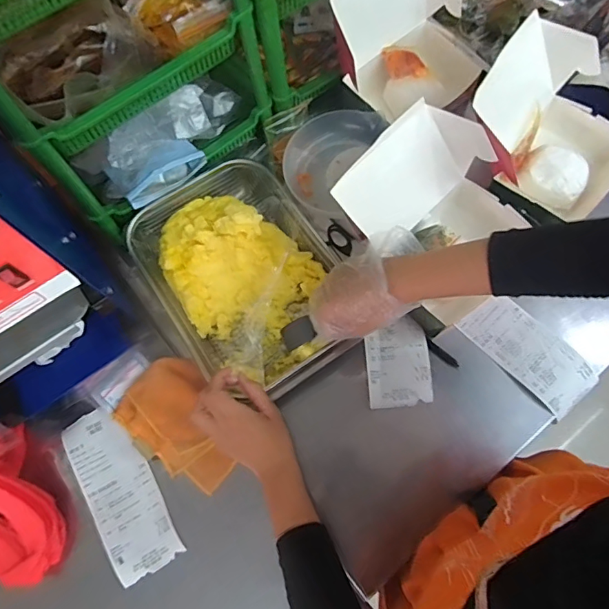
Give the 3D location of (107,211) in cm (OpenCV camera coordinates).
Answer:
(-25.4, -12.0, 60.7)

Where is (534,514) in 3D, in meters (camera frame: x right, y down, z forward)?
(0.166, 0.151, 0.334)

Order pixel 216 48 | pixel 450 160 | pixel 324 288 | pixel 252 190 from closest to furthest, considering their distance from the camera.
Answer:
pixel 324 288
pixel 216 48
pixel 450 160
pixel 252 190

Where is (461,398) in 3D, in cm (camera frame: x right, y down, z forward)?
(19.8, 11.8, 58.6)

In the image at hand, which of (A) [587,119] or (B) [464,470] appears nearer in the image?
(B) [464,470]

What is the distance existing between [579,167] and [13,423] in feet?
2.613

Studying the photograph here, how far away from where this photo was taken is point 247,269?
61.9 centimetres

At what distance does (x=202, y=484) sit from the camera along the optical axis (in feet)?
1.847

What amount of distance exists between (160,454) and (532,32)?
0.697 metres

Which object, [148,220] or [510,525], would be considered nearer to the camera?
[510,525]

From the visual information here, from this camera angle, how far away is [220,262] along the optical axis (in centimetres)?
60.7

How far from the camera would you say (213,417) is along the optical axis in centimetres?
50.8

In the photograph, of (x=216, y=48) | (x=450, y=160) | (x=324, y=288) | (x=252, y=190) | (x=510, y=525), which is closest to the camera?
(x=510, y=525)

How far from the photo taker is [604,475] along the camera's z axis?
28.9 cm

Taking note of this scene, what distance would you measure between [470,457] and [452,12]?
61.7 cm

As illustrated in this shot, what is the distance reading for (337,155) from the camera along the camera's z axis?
0.664m

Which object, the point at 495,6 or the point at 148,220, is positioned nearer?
the point at 148,220

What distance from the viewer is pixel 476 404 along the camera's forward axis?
0.585 meters

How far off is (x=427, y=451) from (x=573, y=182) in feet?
1.349

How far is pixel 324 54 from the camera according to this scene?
2.304 ft

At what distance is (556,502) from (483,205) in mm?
404

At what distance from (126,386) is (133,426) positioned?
5.6 centimetres

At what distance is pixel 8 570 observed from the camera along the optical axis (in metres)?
0.520
